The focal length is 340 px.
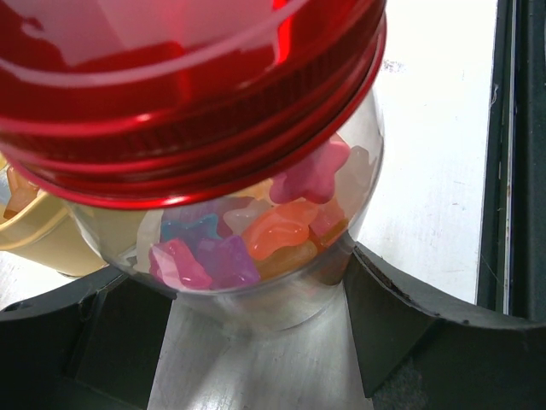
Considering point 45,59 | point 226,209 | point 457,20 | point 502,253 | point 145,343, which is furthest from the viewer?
point 457,20

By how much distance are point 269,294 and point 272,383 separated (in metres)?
0.068

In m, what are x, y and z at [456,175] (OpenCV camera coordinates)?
(0.093, -0.017, 0.167)

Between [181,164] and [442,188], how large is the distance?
15.1 cm

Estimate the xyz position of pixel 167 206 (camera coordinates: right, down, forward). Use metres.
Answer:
(-0.017, 0.000, 0.056)

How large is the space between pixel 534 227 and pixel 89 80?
7.26 inches

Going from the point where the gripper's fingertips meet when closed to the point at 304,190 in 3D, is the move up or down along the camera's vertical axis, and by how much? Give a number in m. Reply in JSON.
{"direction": "up", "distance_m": 0.021}

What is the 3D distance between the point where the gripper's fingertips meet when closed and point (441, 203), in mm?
90

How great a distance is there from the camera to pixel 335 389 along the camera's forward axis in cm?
13.1

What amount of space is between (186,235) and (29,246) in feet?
0.305

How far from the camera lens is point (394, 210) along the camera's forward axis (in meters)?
0.162

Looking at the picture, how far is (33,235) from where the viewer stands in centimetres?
12.1

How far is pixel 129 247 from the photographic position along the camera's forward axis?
2.92 inches

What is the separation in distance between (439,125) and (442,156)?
20mm

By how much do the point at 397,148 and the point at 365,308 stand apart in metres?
0.100

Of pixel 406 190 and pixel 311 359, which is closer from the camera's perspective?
pixel 311 359

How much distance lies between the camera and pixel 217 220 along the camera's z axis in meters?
0.068

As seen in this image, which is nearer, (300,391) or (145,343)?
(145,343)

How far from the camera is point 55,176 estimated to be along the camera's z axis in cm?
5.4

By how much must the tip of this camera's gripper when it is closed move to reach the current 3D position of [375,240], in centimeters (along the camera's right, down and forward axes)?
(5.4, -0.2, 0.7)

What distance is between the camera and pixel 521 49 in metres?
0.203

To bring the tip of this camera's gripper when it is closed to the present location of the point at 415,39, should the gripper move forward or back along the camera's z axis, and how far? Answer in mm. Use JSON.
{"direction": "forward", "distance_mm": 61}

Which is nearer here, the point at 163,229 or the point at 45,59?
the point at 45,59

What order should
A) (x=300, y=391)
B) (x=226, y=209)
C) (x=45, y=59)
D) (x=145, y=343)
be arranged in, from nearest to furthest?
(x=45, y=59)
(x=226, y=209)
(x=145, y=343)
(x=300, y=391)

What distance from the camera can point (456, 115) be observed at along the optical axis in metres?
0.182

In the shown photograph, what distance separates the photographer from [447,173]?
0.550 ft

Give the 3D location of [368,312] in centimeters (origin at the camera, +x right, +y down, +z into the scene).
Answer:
(3.1, 3.3, 10.8)
